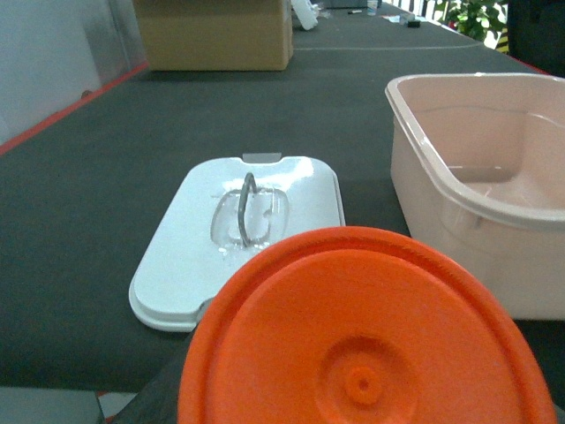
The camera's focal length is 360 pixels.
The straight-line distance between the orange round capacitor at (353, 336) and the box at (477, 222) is 216 mm.
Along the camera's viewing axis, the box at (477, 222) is 256 mm out.
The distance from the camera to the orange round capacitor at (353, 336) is 78 mm.
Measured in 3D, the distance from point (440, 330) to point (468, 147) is 514 mm.
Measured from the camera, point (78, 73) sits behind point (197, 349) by 910 mm.
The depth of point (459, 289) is 74 mm.
